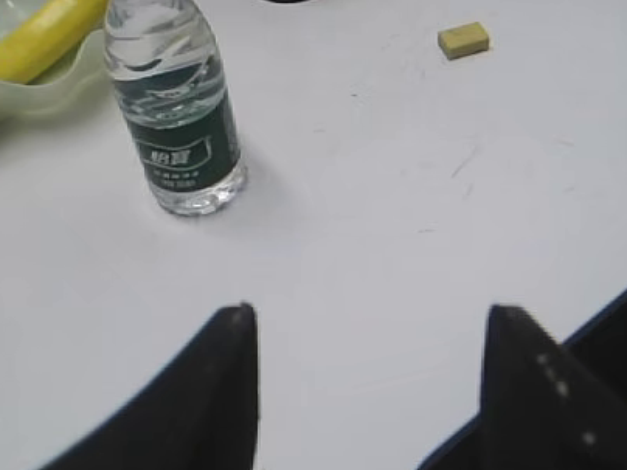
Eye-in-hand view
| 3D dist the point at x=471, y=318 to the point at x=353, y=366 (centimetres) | 6.7 |
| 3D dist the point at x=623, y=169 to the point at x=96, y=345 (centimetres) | 31.6 |
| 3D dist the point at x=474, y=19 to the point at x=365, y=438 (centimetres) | 32.6 |
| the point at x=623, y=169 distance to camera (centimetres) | 45.2 |
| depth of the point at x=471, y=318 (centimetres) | 40.2 |
